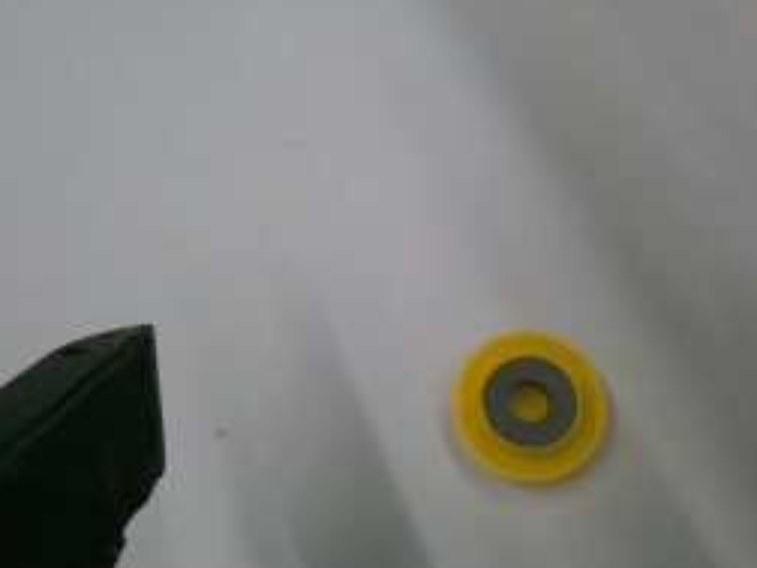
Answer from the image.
[request] Does the yellow disc measure wider than 4.4 centimetres across? Write 1 for yes and 0 for no.
[reply] 0
[request] What's the distance to the yellow disc from the camera position? [centimeters] A rough figure will do.
[reply] Approx. 13 centimetres
